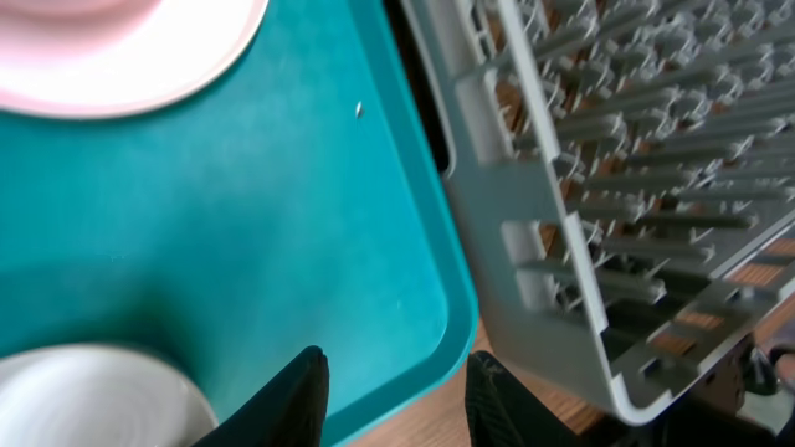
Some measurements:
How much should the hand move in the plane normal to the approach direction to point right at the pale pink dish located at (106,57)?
The sideways and vertical offset from the gripper's axis to the pale pink dish located at (106,57) is 14.1 cm left and 6.0 cm up.

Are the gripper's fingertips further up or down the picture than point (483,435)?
In the picture, the gripper's fingertips appear further up.

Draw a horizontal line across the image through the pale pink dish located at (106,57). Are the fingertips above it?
No.

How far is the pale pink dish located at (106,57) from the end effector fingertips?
The gap from the gripper tips to the pale pink dish located at (106,57) is around 20.7 cm.

